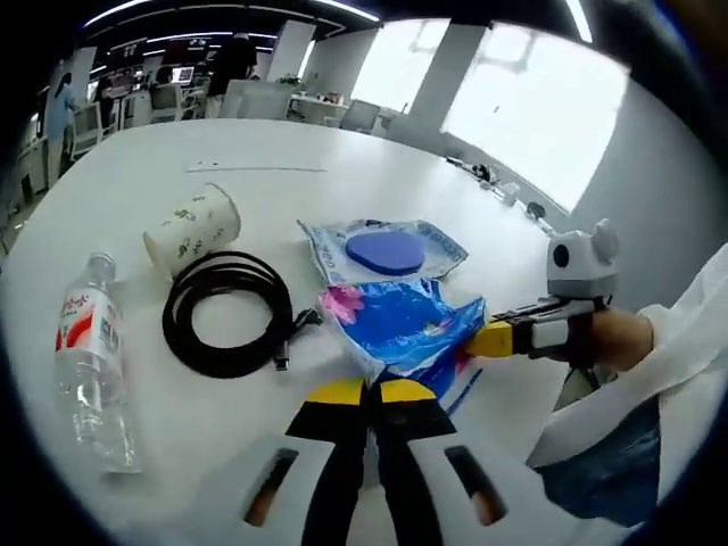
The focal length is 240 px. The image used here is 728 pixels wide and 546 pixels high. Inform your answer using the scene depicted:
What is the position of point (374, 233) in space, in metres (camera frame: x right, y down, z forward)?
(0.004, -0.048, 0.310)

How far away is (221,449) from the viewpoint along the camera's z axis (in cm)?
9.4

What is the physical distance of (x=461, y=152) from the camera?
2314 millimetres

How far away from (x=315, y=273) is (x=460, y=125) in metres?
2.857

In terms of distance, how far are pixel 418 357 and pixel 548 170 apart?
241.2cm

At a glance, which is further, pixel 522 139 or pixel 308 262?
pixel 522 139

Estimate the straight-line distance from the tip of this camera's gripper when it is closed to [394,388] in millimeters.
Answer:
32

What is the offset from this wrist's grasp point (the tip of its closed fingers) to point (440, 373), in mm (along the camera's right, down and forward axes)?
(51, 21, 27)

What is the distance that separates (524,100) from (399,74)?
208.7 centimetres

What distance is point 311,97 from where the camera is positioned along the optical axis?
2883 mm

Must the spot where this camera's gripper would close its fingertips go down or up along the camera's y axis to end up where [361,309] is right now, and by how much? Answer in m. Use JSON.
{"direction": "up", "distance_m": 0.028}

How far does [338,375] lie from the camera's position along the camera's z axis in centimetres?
16.8

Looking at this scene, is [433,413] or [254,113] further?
[254,113]

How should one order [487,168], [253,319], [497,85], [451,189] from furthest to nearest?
1. [497,85]
2. [487,168]
3. [451,189]
4. [253,319]

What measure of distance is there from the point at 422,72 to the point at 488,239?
11.091ft

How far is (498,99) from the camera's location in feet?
5.948

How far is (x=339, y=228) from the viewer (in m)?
0.292

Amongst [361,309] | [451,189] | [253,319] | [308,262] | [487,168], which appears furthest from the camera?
[487,168]

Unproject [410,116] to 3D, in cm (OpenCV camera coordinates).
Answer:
(52.5, -208.8, 275.2)

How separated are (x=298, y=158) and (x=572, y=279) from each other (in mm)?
542

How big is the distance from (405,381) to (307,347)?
0.101m

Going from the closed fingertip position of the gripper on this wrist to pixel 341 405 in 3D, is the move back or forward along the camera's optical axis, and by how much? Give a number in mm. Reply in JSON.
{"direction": "back", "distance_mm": 41}

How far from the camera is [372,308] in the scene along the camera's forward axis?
0.141 m

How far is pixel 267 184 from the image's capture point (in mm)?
351

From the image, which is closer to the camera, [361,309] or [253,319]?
[361,309]

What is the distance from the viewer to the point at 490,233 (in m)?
0.544

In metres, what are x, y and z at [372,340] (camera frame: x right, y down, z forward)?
(0.001, 0.040, 0.132)
